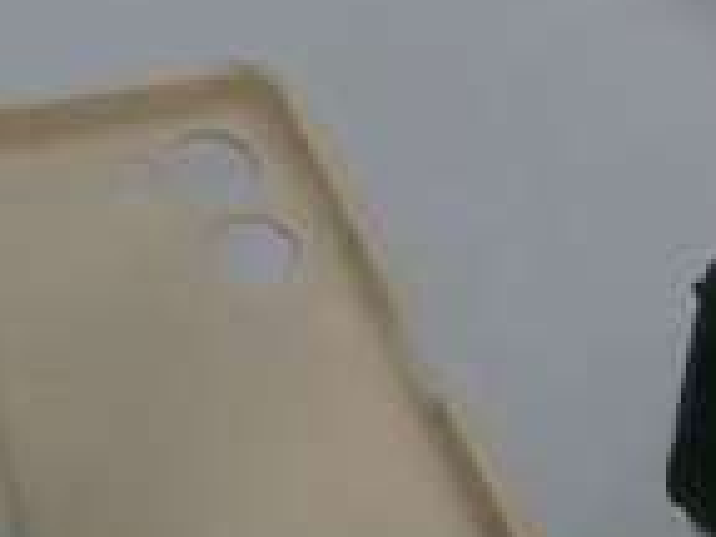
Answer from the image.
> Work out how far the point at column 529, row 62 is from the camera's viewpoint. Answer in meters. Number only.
0.263
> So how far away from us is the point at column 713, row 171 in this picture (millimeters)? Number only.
260
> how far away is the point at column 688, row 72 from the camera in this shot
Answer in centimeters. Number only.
27.7
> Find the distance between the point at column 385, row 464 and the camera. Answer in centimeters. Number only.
19.3
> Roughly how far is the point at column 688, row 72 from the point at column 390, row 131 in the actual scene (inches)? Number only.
3.2
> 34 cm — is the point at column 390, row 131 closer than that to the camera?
Yes
